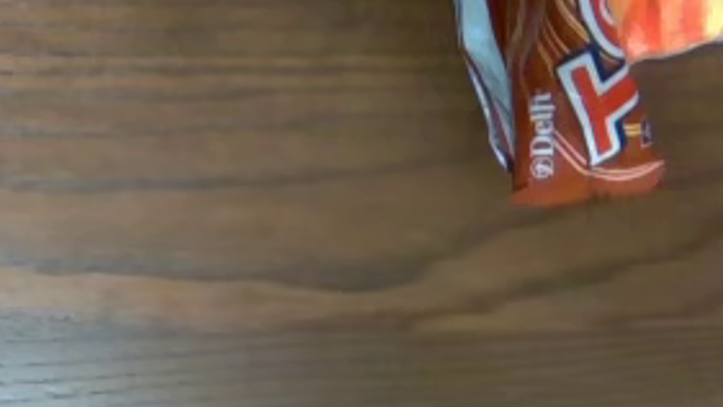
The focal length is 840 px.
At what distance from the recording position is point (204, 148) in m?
0.263

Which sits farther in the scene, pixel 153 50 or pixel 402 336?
pixel 402 336

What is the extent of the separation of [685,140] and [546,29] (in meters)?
0.082

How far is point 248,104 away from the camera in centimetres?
26.7

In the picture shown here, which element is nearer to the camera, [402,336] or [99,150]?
[99,150]

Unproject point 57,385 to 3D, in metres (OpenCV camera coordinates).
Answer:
(-0.096, 0.058, 0.251)

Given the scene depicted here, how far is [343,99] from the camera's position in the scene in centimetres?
27.6

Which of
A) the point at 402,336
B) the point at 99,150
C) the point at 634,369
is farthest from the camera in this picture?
the point at 634,369

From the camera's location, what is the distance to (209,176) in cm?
26.4

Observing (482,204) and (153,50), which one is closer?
(153,50)

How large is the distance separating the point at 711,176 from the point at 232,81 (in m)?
0.167

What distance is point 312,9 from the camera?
27.2cm

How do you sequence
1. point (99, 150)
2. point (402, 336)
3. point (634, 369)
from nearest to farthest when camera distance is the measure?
point (99, 150), point (402, 336), point (634, 369)

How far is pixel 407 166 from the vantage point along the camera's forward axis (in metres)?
0.284

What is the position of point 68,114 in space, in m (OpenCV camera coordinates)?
(-0.090, -0.028, 0.249)

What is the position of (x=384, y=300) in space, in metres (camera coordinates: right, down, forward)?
(0.007, 0.032, 0.283)

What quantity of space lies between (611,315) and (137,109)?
175 millimetres

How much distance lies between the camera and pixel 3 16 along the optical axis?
0.795 ft

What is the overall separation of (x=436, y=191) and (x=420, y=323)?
4.4 centimetres

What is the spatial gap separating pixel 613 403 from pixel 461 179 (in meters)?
0.096

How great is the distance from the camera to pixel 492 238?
0.294 m

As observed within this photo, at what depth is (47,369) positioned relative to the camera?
0.250m

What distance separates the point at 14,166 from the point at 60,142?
0.053 feet
